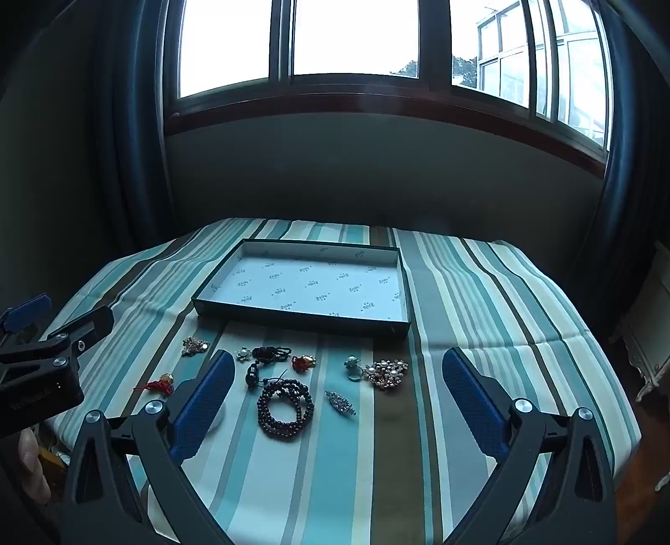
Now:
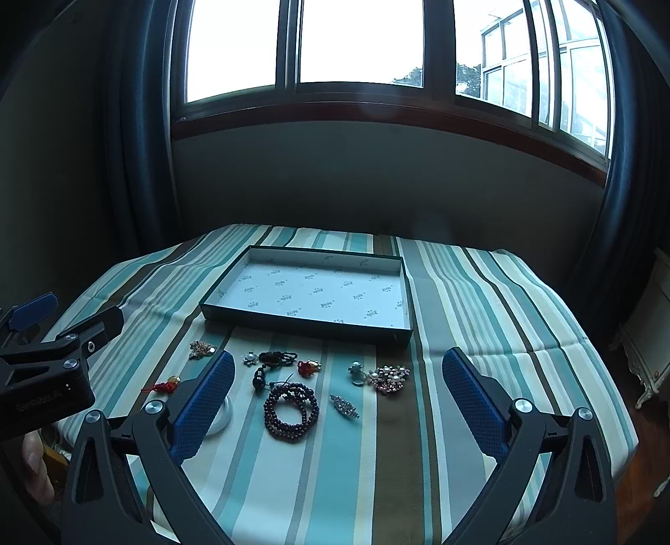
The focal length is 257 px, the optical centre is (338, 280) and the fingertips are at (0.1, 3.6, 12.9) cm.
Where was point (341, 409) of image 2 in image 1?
[337, 405]
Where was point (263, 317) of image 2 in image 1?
[257, 312]
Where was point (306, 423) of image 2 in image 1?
[301, 421]
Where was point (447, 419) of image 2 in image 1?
[447, 416]
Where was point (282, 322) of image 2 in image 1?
[277, 316]
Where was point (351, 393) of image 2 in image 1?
[347, 389]
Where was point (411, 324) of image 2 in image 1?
[409, 316]
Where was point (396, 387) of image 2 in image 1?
[394, 382]
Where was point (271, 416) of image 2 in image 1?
[265, 414]
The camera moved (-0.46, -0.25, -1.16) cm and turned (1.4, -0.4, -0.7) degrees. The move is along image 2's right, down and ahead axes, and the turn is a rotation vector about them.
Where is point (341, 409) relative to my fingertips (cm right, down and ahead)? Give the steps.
Match in image 1: (337, 405)
Lens distortion: small
Corrected for the turn = (337, 405) rotated by (-1.4, 0.4, 0.7) degrees = (337, 413)
Disparity in x = 337 - 341 = -4 px, too small to triangulate
Depth by eye ~ 26.9 cm
Right of the camera ~ 0.4 cm
Down from the camera ~ 14.8 cm
From the fingertips = (right, down, depth) - fingertips = (0.4, 14.8, 26.9) - (0.1, 3.6, 12.9) = (0.3, 11.2, 14.0) cm
If I closed now, would that point be between the fingertips? no
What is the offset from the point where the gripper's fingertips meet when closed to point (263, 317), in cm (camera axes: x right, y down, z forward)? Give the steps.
Match in image 1: (257, 312)
Lens distortion: small
Corrected for the turn = (257, 312) rotated by (-1.4, 0.4, 0.7) degrees = (258, 317)
Disparity in x = 258 - 263 = -5 px, too small to triangulate
Depth by eye ~ 35.9 cm
Right of the camera ~ -10.9 cm
Down from the camera ~ 5.4 cm
From the fingertips = (right, down, depth) - fingertips = (-10.9, 5.4, 35.9) - (0.1, 3.6, 12.9) = (-11.0, 1.8, 23.0) cm
If I closed now, would that point be between the fingertips? no
